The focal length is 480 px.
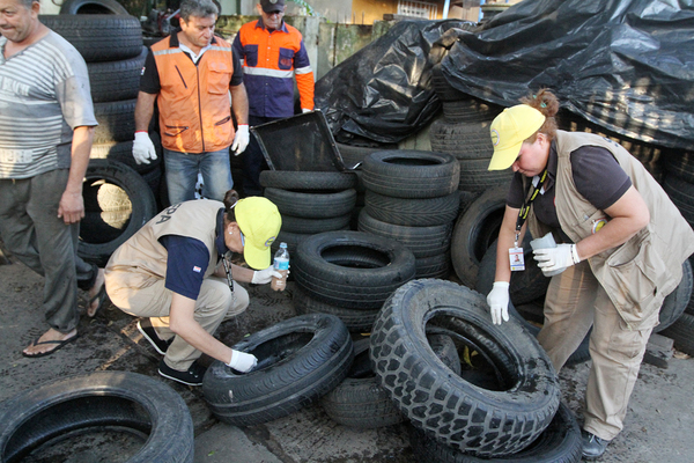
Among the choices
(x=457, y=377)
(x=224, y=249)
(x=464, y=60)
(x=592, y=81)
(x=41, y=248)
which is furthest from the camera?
(x=464, y=60)

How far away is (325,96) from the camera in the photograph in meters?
5.49

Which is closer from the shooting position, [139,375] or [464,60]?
[139,375]

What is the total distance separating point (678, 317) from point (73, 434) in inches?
147

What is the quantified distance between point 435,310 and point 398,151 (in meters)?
2.16

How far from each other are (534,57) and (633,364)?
2.52 metres

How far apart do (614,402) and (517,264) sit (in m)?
0.83

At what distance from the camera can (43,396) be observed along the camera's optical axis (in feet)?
7.10

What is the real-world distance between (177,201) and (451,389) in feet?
9.08

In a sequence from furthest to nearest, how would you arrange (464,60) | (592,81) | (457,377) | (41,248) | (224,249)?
(464,60)
(592,81)
(41,248)
(224,249)
(457,377)

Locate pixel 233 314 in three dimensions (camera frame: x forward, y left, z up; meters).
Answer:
(3.13, 0.74, -0.54)

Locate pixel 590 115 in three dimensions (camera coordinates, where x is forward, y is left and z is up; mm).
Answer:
(3508, -1772, 846)

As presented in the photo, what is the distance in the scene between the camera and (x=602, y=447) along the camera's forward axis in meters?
2.47

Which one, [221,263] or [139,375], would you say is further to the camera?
[221,263]

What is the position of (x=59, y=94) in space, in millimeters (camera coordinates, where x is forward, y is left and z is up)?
(2781, 1659, 791)

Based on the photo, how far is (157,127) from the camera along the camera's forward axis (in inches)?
203

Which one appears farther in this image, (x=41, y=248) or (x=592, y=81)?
(x=592, y=81)

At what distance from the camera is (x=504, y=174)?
415 centimetres

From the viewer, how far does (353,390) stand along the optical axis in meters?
2.41

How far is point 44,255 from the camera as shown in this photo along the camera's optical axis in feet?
9.87

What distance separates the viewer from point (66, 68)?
2754 millimetres

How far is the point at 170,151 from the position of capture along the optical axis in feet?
12.5

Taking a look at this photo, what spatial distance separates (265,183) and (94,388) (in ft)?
7.38
